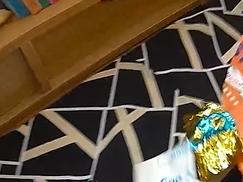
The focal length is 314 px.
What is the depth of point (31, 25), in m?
0.287
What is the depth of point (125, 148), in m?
0.282
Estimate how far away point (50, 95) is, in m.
0.341
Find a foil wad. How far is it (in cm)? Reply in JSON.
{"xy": [216, 140], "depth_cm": 23.6}
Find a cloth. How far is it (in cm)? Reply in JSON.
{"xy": [77, 140], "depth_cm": 29.7}
